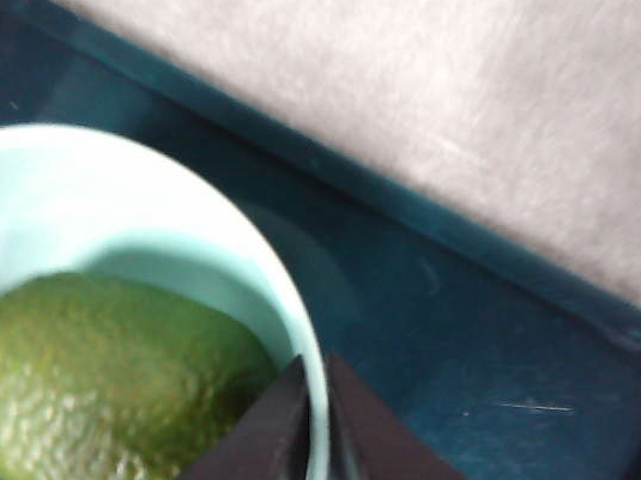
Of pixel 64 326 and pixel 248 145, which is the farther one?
pixel 248 145

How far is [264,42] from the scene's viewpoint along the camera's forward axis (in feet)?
0.542

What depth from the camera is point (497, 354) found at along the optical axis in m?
0.150

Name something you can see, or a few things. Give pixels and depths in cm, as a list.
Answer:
- green avocado (103, 395): 10.9 cm

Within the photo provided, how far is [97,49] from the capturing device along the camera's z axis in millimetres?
168

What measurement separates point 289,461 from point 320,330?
7.0 cm

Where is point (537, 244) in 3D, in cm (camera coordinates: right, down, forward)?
(6.1, 0.1, 15.3)

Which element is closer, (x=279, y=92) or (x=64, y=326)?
(x=64, y=326)

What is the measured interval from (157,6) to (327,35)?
0.180ft

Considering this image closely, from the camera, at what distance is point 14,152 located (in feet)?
0.366

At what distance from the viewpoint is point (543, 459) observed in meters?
0.148

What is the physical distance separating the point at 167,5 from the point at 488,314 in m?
0.135

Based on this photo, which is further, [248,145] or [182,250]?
[248,145]

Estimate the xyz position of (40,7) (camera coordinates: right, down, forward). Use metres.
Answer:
(-0.089, -0.074, 0.172)

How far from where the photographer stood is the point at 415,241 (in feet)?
0.506

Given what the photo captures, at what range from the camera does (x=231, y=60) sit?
0.166 m

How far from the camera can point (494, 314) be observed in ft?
0.495

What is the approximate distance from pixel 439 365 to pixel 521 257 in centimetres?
3.8
